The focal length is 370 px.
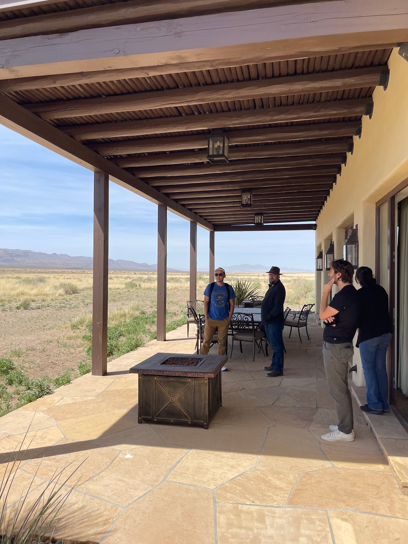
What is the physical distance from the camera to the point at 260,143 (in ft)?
18.1

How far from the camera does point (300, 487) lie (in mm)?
2605

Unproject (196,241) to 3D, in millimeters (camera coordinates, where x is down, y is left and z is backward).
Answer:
(-899, 224, -10953)

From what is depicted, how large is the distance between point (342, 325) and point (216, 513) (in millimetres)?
1757

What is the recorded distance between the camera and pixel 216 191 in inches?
319

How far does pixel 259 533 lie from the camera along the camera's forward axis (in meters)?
2.13

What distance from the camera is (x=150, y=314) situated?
49.5ft

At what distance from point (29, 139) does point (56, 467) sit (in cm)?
355

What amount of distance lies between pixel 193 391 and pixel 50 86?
314 centimetres

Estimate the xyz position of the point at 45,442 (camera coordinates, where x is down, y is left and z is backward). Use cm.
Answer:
(153, 143, -334)

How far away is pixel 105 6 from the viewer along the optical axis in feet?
8.77

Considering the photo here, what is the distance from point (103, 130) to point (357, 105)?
2983 millimetres

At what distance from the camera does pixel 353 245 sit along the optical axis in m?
4.99

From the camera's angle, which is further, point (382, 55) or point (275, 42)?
point (382, 55)

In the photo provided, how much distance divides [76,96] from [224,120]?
5.43 ft

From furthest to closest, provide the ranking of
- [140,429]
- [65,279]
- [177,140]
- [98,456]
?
1. [65,279]
2. [177,140]
3. [140,429]
4. [98,456]

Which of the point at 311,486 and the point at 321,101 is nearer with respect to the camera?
the point at 311,486

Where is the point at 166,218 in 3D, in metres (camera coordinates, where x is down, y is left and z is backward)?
(-1.21, 0.85, -8.37)

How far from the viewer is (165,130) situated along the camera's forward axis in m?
4.58

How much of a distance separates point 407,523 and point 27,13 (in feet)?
14.3

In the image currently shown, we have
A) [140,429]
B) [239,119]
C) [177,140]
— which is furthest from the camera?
[177,140]

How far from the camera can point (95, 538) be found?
6.89 feet

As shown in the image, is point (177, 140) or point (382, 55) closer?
point (382, 55)
